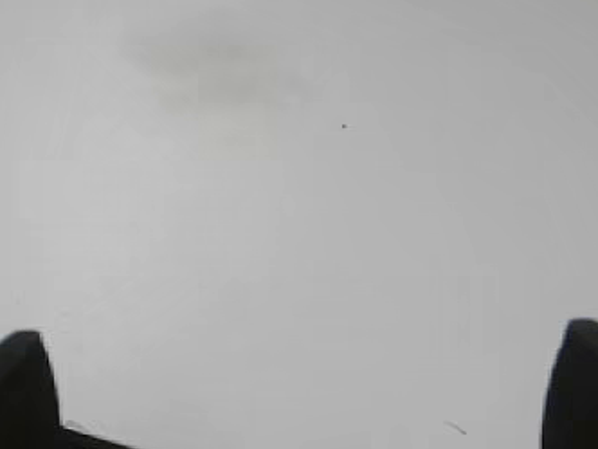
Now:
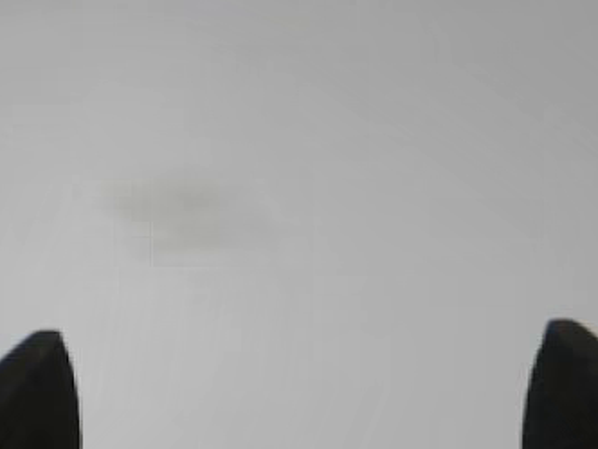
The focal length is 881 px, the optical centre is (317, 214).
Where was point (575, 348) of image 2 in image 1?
on the gripper
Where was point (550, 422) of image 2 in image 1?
on the gripper
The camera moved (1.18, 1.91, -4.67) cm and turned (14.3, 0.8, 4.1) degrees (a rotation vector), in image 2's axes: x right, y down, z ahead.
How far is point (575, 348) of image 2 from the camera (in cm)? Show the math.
Same point in image 1: it moves with the camera, so can't triangulate
Depth ≈ 10.8 cm
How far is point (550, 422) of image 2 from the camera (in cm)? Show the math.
Same point in image 1: it moves with the camera, so can't triangulate
Depth ≈ 11.0 cm
